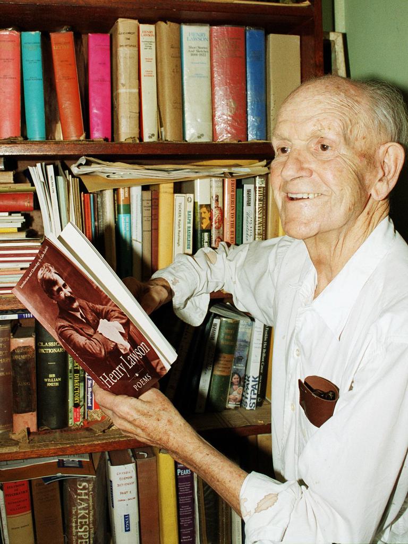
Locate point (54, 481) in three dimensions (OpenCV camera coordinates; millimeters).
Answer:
(-395, 553, 1222)

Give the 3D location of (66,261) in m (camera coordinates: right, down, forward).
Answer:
(-0.25, -0.02, 0.83)

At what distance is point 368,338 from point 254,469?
821 millimetres

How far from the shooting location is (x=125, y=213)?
121 centimetres

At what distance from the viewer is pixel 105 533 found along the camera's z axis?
1300 millimetres

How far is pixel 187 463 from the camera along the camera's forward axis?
87 cm

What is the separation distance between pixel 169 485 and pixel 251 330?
1.59 ft

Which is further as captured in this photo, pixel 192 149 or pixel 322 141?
pixel 192 149

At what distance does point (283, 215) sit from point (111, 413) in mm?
530

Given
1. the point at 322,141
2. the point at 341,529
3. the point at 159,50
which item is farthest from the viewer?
the point at 159,50

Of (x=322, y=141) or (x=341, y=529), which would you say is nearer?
(x=341, y=529)

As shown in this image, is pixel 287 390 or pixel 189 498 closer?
pixel 287 390

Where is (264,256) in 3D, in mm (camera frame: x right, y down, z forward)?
(156, -39, 1187)

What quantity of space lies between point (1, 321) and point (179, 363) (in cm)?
50

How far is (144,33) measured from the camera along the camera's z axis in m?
1.15

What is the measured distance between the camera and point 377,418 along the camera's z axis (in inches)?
27.0

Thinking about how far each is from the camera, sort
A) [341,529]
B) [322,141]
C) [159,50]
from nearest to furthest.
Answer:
1. [341,529]
2. [322,141]
3. [159,50]

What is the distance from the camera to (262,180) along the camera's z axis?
128 centimetres

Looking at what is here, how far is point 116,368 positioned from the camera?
2.91 feet

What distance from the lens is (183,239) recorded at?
1263 mm

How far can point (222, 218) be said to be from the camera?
1282 millimetres

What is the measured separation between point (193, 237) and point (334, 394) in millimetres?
599

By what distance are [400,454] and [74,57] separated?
3.64ft
